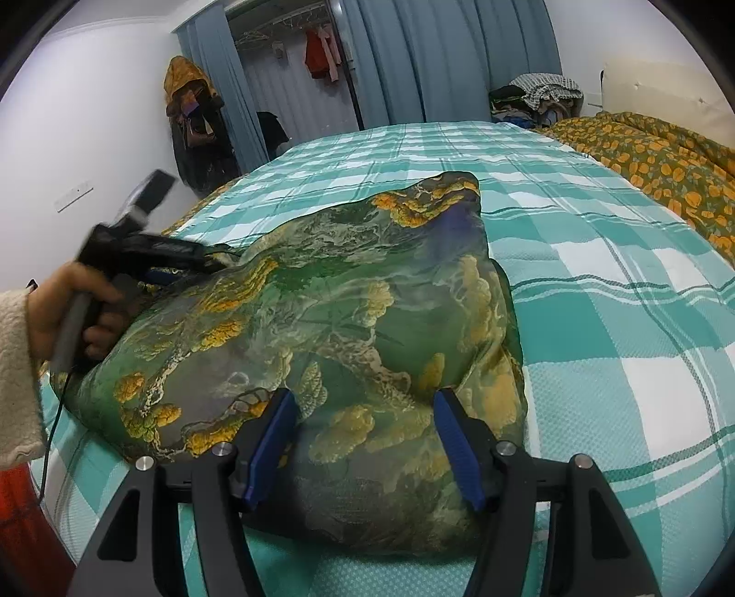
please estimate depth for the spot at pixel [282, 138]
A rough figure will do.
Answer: 2.8m
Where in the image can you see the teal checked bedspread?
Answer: [597, 276]
